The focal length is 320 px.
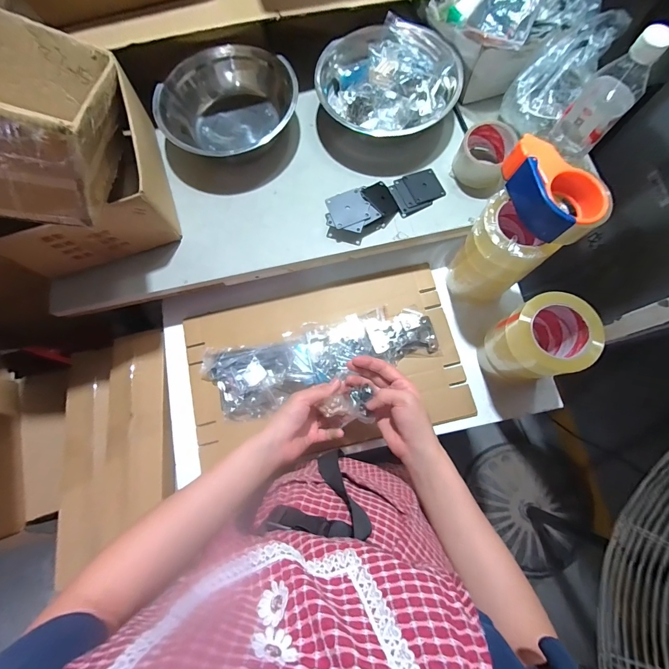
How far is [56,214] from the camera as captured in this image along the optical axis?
39.1cm

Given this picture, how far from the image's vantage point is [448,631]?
20.3 cm

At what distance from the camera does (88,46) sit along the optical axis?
50.7 centimetres

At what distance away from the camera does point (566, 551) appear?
1.149 meters

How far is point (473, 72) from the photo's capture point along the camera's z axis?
1.923ft

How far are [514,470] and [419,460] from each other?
102.9 cm

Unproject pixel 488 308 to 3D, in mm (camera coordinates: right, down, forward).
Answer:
(284, -47, 596)

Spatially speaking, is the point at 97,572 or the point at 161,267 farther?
the point at 161,267

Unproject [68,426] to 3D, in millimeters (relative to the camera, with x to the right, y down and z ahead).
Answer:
(-523, 181, 636)

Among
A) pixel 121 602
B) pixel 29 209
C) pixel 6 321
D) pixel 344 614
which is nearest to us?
pixel 344 614

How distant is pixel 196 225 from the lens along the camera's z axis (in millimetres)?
572

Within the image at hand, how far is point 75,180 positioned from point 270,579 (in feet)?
1.476

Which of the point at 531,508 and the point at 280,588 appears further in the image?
the point at 531,508

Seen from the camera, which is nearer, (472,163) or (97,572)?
(97,572)

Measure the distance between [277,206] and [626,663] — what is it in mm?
866

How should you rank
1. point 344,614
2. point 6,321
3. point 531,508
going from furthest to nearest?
1. point 531,508
2. point 6,321
3. point 344,614

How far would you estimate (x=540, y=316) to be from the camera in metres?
0.537

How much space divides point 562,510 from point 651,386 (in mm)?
907

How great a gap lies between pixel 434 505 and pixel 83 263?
0.659m

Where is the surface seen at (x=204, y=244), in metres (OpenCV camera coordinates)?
(-0.232, -0.160, 0.576)

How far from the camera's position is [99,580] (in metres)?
0.308

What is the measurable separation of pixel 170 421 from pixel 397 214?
1.825 ft

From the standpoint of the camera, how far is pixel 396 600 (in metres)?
0.216
